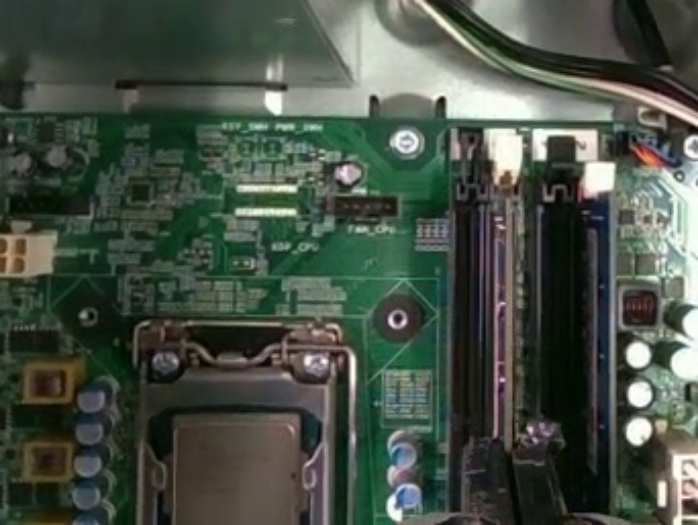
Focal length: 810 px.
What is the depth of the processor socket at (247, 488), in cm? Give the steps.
Actual size ≈ 3.1 cm
Edges: (170, 488), (303, 488)
Size in the image = 303 − 170 = 133 px
Distance = focal length × actual size / size in the image = 810 × 3.1 / 133 = 18.9 cm
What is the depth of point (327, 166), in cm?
20.2
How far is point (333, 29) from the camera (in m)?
0.158
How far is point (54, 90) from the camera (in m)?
0.206
